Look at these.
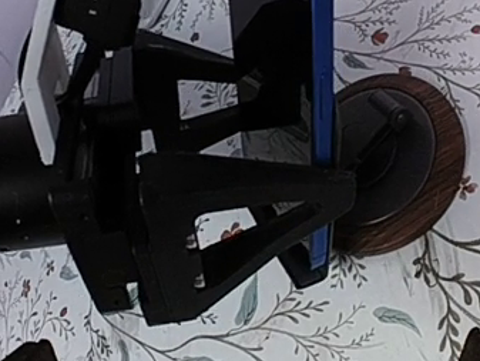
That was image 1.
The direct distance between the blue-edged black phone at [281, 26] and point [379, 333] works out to 13.5 centimetres.
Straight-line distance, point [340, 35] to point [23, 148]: 19.5 centimetres.
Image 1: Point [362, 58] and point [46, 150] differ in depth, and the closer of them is point [46, 150].
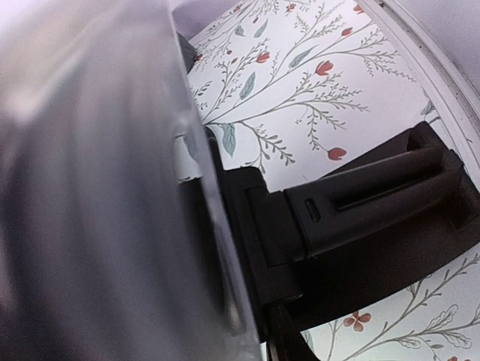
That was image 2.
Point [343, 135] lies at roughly 15.2 centimetres from the camera.
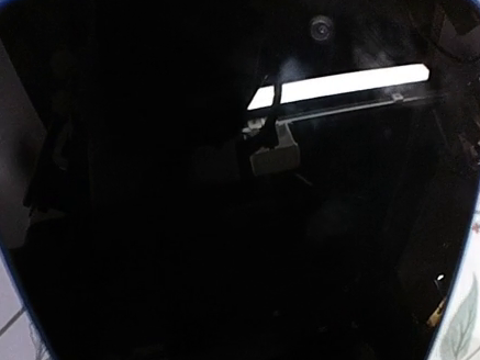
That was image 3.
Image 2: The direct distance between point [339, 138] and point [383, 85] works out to 4.8 centimetres.
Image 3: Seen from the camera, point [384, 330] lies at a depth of 10.1 centimetres.
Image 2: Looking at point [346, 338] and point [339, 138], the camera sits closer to point [346, 338].
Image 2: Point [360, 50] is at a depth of 16.1 centimetres.
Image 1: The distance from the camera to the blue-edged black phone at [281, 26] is 15.8 centimetres.
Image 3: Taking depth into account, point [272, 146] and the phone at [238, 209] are 1.9 centimetres apart.
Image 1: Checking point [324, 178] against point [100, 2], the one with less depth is point [100, 2].
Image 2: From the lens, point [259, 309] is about 6.0 centimetres away.
